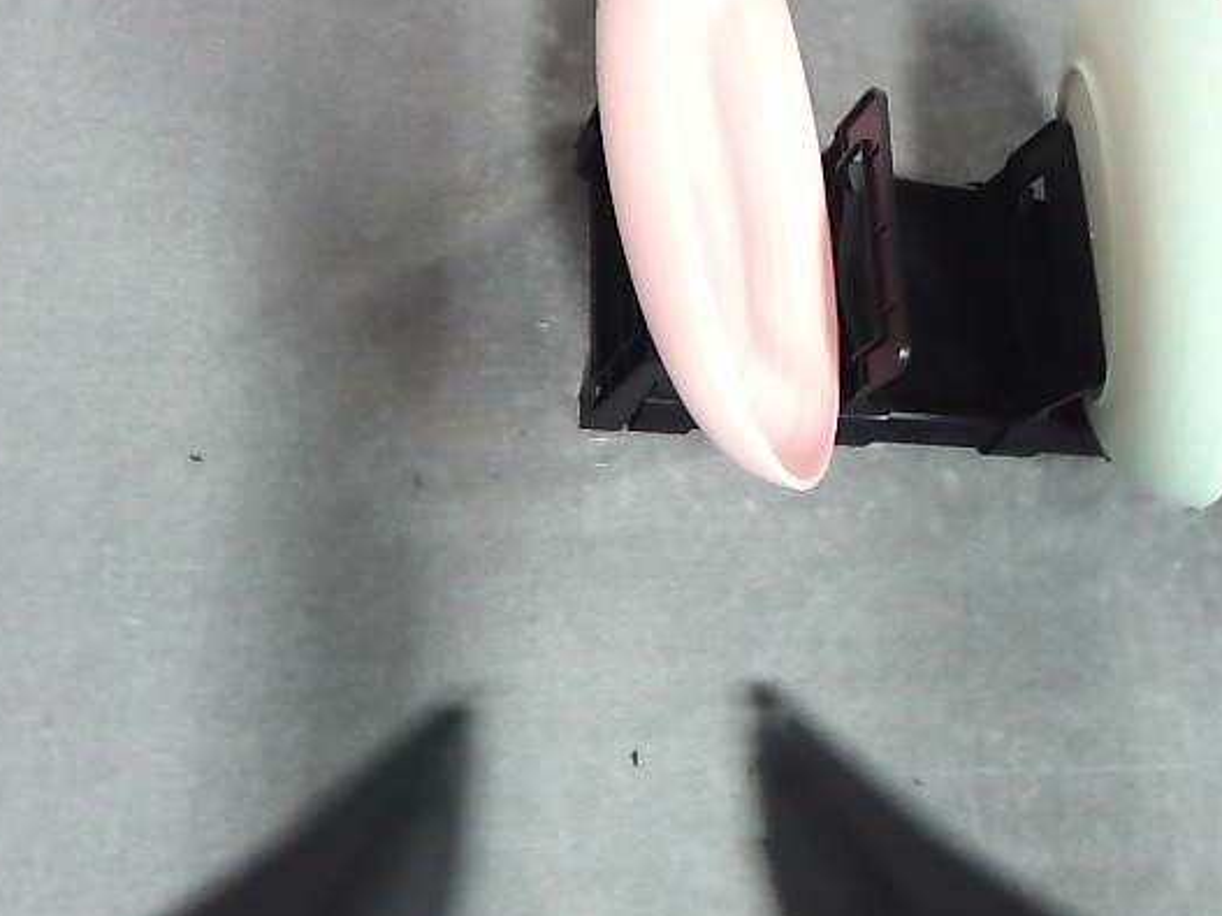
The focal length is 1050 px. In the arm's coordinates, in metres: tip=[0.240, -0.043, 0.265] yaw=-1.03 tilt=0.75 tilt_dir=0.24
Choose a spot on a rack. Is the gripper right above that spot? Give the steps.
Rack: pixel (944, 316)
Going straight down, the gripper lands at: (419, 805)
Error right in the picture ≈ 0.205 m
Error up in the picture ≈ 0.196 m
Picture right, in the arm's axes = (cos(yaw), sin(yaw)) = (cos(-1.03), sin(-1.03)) = (0.515, -0.857)
Picture up, in the arm's axes = (-sin(yaw), cos(yaw)) = (0.857, 0.515)
Move = error right × picture right + error up × picture up = 0.205 × (0.515, -0.857) + 0.196 × (0.857, 0.515) = (0.274, -0.075) m
Goal = tip + move = (0.240, -0.043) + (0.274, -0.075) = (0.514, -0.118) m
Length of the move = √(0.274² + (-0.075)²) = 0.284 m
Lined up (within 0.02 m)? 0.284 ≥ 0.02, so no
